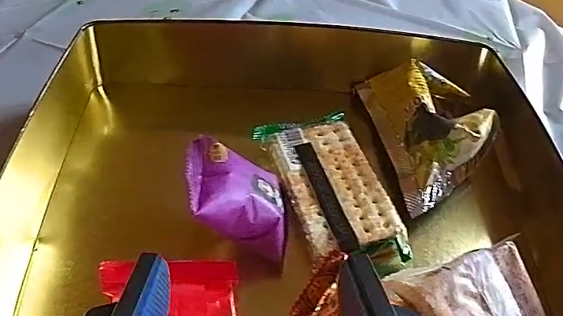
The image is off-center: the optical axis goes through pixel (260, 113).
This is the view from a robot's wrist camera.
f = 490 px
Please state where the cracker pack is relative to the camera as three numbers (x, y, z) in millimetres, using axes x right, y down, z forward.
Answer: [44, 27, 242]
